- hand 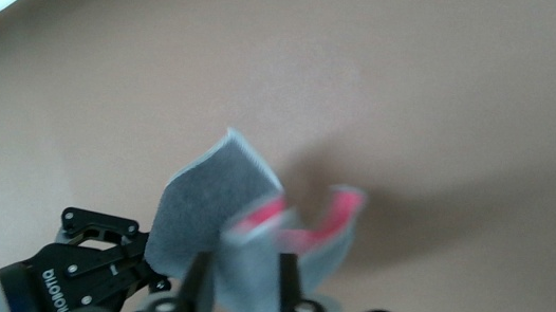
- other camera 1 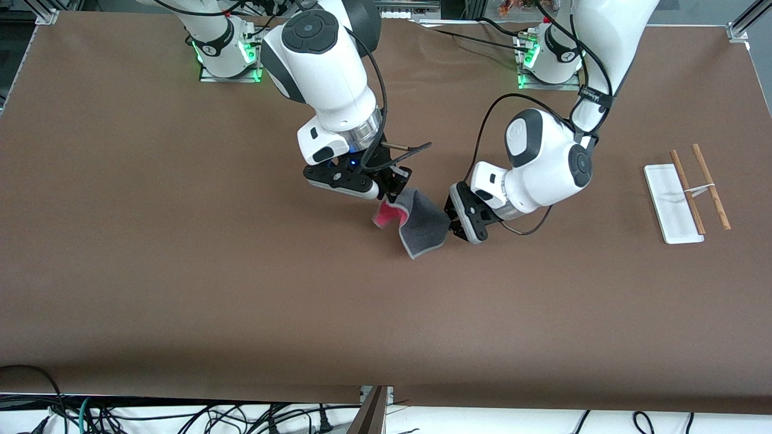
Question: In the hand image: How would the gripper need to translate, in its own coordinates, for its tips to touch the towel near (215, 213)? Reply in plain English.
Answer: 21 mm left, 6 mm up and 62 mm forward in the hand's frame.

